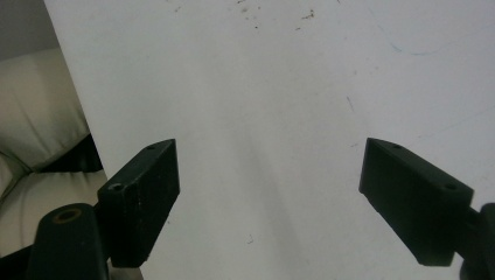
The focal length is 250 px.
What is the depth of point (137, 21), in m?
0.253
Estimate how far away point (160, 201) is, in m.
0.084
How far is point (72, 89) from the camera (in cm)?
39.7
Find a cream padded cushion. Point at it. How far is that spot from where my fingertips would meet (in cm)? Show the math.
Where the fingertips would meet: pixel (267, 154), depth ≈ 11.2 cm
Cream padded cushion: pixel (43, 126), depth ≈ 39.6 cm
Ahead = object depth - fingertip depth = 39.6 - 11.2 = 28.4 cm
Right of the fingertips ≈ -32.8 cm
Down from the fingertips ≈ -2.7 cm
Straight-line distance = √(ahead² + right² + down²) = √(28.4² + (-32.8)² + (-2.7)²) = 43.5 cm
